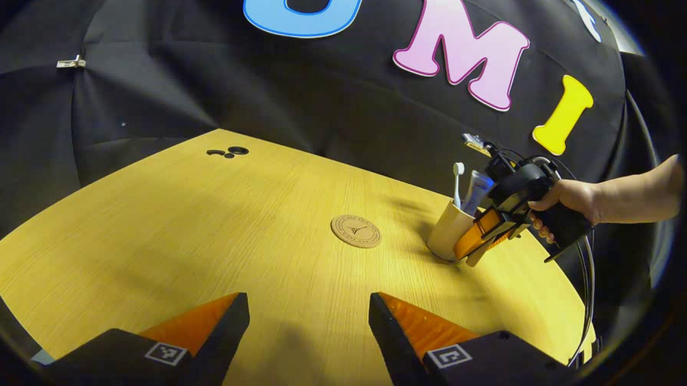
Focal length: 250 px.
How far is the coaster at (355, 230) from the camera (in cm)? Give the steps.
True span ≈ 9.0 cm
Edge pixels: (332, 219), (379, 243)
Span in pixels = √((379 − 332)² + (243 − 219)²) = 53 px
Distance = focal length × true span / span in pixels = 250 × 9.0 / 53 = 42.5 cm
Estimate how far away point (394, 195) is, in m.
0.595
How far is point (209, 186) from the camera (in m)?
0.405
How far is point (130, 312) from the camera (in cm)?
15.4
